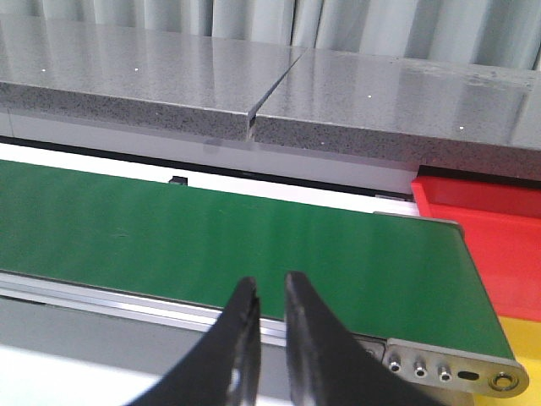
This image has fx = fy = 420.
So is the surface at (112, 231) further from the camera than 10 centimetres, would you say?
yes
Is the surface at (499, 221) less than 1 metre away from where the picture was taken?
yes
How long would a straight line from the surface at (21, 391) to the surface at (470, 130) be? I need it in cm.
53.6 centimetres
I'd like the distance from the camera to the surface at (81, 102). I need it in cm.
56.7 centimetres
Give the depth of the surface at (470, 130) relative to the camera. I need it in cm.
53.3 centimetres
